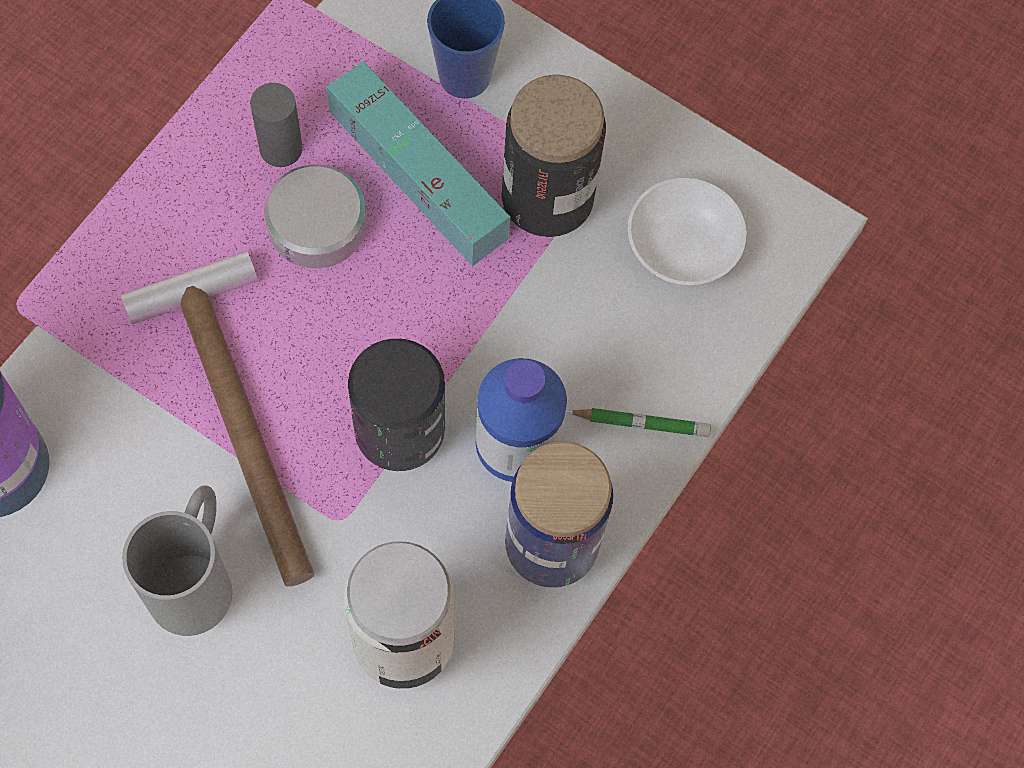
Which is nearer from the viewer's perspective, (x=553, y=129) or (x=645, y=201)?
(x=553, y=129)

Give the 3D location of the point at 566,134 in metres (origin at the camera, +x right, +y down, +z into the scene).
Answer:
(0.043, -0.197, 1.368)

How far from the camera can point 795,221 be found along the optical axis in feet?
4.958

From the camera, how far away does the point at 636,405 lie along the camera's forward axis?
144.3 centimetres

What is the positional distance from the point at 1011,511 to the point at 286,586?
124.0cm

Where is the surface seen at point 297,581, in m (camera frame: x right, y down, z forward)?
(-0.169, 0.155, 1.366)

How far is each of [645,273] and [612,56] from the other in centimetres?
109.7

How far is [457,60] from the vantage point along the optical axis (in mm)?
1470

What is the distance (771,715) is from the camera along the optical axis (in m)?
2.174

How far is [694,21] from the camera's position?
8.343 ft

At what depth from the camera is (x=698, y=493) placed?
227.7cm

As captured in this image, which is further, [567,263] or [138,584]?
[567,263]

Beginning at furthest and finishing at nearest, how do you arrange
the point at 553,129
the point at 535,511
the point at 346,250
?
1. the point at 346,250
2. the point at 553,129
3. the point at 535,511

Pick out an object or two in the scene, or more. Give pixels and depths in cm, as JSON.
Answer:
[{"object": "box", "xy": [418, 163], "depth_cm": 146.7}, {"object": "bottle", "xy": [517, 414], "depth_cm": 130.9}]

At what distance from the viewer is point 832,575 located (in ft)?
7.360

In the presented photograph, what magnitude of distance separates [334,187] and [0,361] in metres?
1.005

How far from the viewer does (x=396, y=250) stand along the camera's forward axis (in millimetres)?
1486

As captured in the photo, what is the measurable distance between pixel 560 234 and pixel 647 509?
0.252 m
